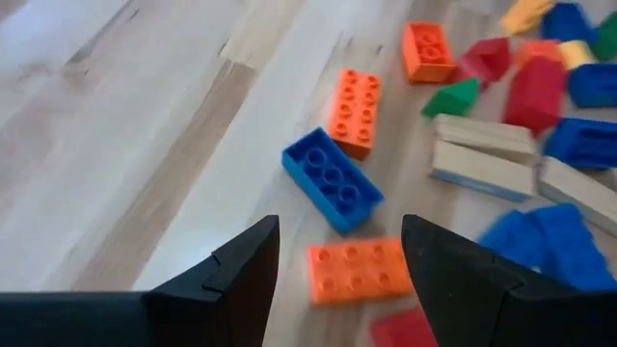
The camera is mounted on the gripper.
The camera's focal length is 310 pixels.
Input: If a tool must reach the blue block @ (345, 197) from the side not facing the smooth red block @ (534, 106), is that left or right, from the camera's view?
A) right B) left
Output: B)
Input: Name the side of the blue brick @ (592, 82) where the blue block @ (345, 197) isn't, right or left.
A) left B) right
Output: B)
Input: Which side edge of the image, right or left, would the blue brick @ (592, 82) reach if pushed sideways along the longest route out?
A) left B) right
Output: A)
